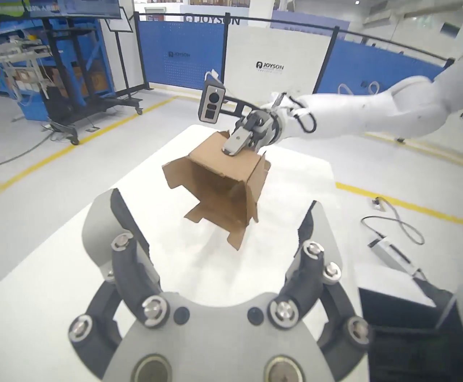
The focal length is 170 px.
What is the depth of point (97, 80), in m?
2.29
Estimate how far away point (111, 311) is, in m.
0.07
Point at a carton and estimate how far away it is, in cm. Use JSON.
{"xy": [227, 185], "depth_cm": 29.9}
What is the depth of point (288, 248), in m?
0.37
